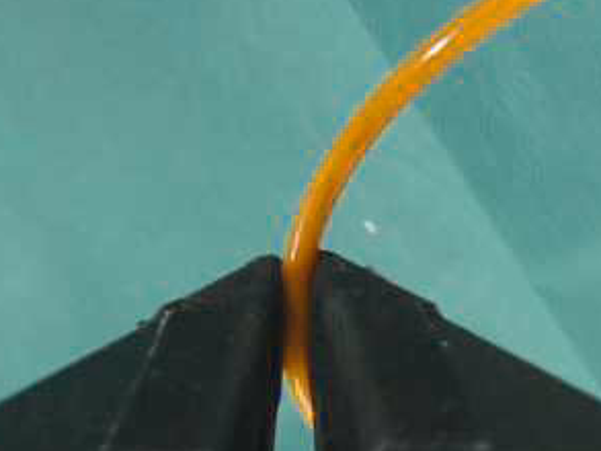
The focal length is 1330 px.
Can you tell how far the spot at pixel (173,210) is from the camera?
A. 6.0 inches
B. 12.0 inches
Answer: B.
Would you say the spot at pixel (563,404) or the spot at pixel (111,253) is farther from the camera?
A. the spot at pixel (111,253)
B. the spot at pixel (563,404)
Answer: A.
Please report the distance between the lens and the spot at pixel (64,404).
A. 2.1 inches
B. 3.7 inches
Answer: B.
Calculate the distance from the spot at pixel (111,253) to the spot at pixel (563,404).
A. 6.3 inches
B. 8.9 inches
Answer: B.
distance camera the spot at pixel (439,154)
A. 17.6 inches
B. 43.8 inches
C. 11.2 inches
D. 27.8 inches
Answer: C.
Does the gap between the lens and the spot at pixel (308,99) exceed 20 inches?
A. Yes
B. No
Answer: B.
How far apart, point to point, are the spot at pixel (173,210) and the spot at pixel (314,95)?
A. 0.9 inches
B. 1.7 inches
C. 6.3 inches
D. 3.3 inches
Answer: B.
